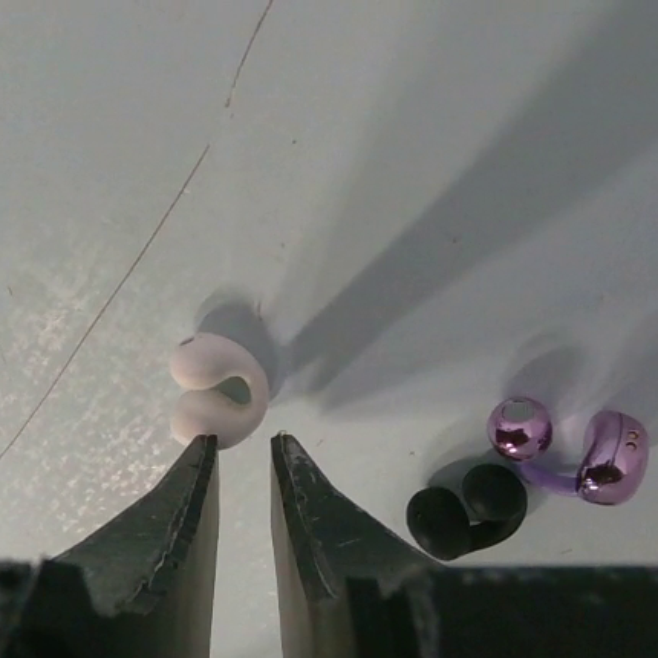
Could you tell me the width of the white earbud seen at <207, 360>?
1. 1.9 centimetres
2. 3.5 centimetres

1

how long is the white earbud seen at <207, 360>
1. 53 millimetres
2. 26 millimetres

2

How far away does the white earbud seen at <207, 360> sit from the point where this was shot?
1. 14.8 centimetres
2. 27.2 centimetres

1

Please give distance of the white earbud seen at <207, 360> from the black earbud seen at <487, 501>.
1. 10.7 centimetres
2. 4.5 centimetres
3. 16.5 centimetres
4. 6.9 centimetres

4

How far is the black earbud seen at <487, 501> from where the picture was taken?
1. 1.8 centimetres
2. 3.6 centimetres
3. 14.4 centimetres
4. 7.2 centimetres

3

